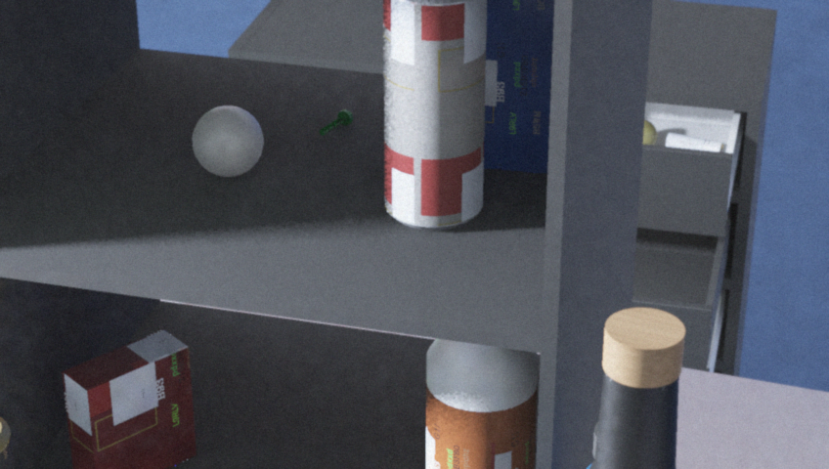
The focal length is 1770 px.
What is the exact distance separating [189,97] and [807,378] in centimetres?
181.4

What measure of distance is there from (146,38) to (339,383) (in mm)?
2868

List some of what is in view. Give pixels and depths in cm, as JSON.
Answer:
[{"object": "bolt", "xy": [341, 119], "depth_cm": 105.1}, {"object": "box", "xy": [132, 406], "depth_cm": 103.9}]

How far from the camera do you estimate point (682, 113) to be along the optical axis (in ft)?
7.648

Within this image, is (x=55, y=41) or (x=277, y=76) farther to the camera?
(x=277, y=76)

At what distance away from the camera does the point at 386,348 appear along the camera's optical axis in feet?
3.937

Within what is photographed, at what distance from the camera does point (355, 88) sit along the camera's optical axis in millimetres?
1106

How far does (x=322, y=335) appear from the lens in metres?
1.214

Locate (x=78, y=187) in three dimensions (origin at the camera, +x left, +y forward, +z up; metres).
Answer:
(0.188, 0.986, 0.026)

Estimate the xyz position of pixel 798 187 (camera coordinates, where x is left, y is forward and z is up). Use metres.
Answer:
(-0.715, 3.289, 0.088)

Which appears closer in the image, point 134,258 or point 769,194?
point 134,258

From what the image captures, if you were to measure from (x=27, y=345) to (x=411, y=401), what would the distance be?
0.817ft

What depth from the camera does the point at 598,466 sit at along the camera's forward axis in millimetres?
689

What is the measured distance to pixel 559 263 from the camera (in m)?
0.823

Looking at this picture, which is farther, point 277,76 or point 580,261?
point 277,76

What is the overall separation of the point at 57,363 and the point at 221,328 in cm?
15.3

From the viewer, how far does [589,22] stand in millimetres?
815

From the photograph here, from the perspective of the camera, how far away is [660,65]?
2194 millimetres
